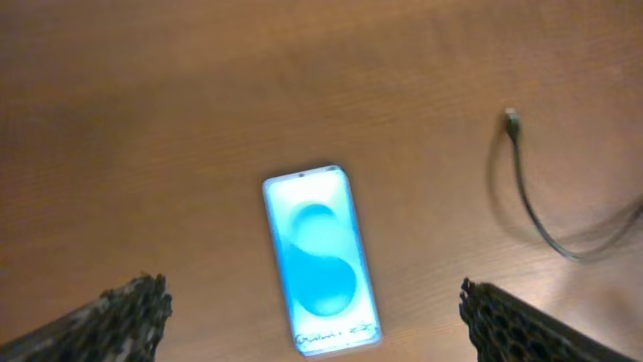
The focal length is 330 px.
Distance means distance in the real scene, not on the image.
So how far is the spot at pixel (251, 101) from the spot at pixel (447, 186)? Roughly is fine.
about 0.21 m
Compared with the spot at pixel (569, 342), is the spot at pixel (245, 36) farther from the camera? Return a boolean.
true
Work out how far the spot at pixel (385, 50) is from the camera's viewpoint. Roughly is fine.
about 0.32 m
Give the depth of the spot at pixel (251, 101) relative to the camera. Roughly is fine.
about 0.32 m
